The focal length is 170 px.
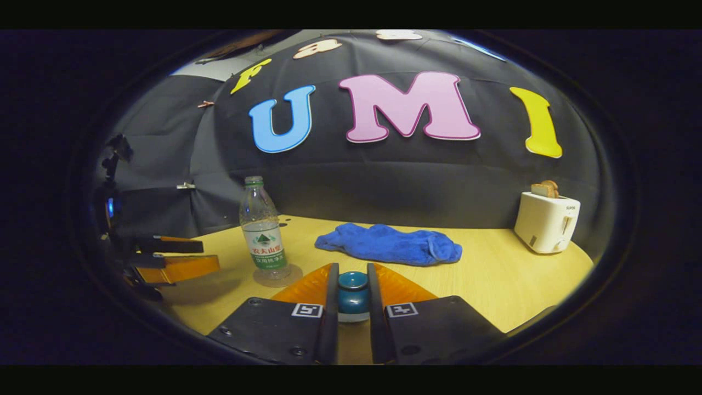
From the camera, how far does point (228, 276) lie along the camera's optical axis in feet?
0.832

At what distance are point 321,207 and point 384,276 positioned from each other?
56.1cm

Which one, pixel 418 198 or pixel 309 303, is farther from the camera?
pixel 418 198

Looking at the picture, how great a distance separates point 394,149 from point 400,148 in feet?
0.064

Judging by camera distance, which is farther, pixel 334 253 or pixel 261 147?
pixel 261 147

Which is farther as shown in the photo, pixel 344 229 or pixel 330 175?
pixel 330 175

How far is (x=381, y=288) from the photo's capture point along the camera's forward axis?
0.317ft

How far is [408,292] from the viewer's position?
88mm

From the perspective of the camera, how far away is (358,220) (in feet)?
2.037

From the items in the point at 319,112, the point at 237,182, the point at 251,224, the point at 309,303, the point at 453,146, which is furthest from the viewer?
the point at 237,182

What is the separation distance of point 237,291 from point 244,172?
0.665 meters

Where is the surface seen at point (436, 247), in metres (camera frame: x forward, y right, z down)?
(0.315, 0.184, 0.090)

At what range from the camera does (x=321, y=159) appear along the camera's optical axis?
0.537 m

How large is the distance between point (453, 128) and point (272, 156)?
2.189 ft

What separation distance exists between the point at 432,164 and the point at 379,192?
20.2 cm

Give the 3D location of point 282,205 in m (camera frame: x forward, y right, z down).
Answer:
(0.730, -0.324, -0.028)

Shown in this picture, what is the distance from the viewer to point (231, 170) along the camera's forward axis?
2.095 feet

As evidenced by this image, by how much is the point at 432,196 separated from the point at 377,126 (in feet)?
0.960

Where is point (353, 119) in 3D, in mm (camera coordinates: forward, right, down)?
(428, 6, -311)

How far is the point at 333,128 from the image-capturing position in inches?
18.21

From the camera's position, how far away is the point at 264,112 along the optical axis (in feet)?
1.614

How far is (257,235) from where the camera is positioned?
217 millimetres

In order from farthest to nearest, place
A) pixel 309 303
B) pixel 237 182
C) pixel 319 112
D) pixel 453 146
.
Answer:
pixel 237 182
pixel 319 112
pixel 453 146
pixel 309 303
